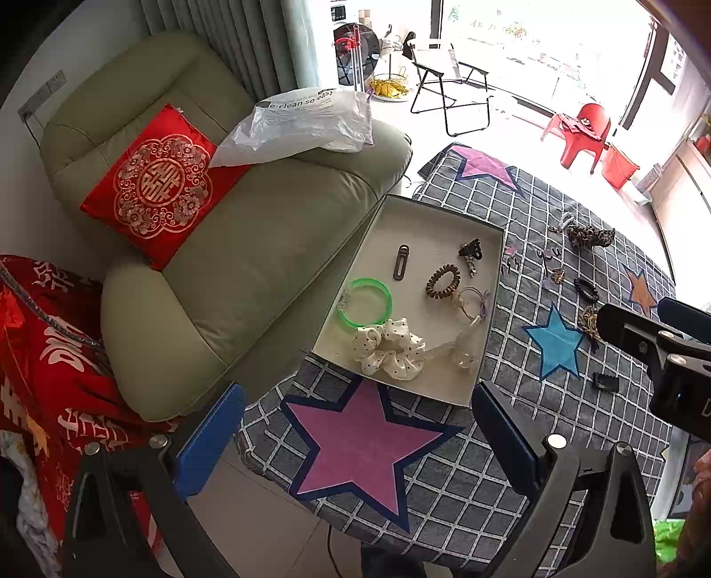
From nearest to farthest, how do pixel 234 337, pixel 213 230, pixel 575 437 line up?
pixel 575 437, pixel 234 337, pixel 213 230

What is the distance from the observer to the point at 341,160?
2.078 ft

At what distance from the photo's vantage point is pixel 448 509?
269 millimetres

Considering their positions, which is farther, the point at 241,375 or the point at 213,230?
the point at 213,230

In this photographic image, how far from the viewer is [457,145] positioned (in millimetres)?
558

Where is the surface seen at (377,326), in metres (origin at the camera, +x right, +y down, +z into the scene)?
(0.024, 0.028, 0.344)

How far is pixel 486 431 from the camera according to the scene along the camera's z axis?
0.093 m

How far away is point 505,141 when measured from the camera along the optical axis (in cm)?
148.0

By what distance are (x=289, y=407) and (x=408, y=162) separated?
26.62 inches

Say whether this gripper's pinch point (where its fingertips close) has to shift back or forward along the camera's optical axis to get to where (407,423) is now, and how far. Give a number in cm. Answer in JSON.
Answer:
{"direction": "forward", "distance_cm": 19.4}

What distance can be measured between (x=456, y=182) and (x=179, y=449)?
23.14 inches

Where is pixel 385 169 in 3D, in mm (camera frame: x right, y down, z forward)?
(71, -347, 648)

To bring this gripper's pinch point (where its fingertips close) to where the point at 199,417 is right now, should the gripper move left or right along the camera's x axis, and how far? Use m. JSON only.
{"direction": "left", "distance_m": 0.056}

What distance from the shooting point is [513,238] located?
0.431m

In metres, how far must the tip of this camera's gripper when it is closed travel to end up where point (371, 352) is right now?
0.208

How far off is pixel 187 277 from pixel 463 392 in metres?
0.625

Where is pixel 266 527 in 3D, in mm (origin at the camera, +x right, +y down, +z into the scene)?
(-305, 743, 649)

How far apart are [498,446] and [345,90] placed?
831 millimetres

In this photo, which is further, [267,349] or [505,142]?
[505,142]

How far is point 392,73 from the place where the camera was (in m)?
1.678

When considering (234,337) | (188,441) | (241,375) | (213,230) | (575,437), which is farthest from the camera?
(213,230)

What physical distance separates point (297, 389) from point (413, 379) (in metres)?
0.155

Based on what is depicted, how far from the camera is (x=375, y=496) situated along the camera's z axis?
28.5cm

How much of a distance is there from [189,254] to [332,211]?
38.1cm

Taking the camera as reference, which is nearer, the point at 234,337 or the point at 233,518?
the point at 234,337

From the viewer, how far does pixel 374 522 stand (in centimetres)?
26.8

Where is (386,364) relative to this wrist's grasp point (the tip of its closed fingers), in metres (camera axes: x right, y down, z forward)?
(0.036, 0.041, 0.205)
